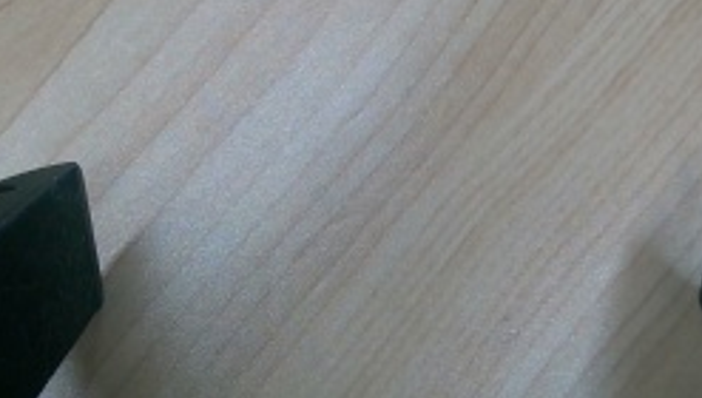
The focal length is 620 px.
What distance separates the spot at pixel (157, 129) from the camera?
10.7 cm.
What distance separates the spot at pixel (177, 254) from the camera?
9.8 cm.
What distance separates the spot at pixel (189, 208) from the camera?
10.1 cm.
What distance separates the spot at pixel (316, 245) from the camera?
9.8 cm.
